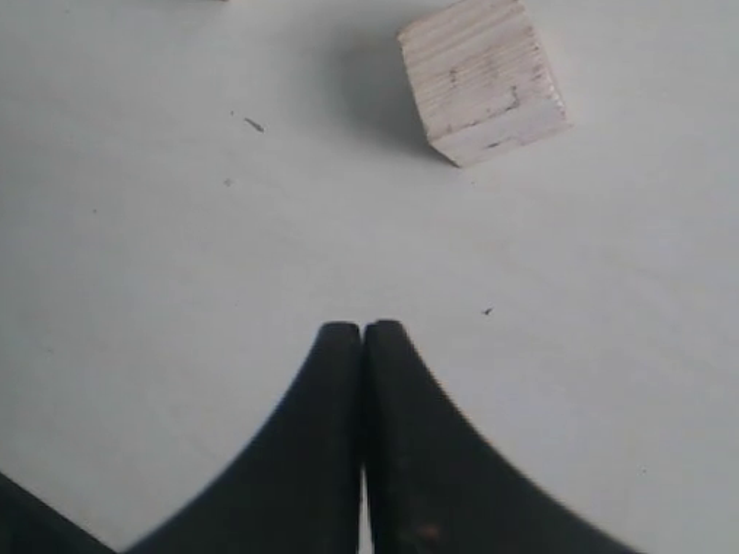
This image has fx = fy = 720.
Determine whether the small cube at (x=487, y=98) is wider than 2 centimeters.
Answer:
Yes
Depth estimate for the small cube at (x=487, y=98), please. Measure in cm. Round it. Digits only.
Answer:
27
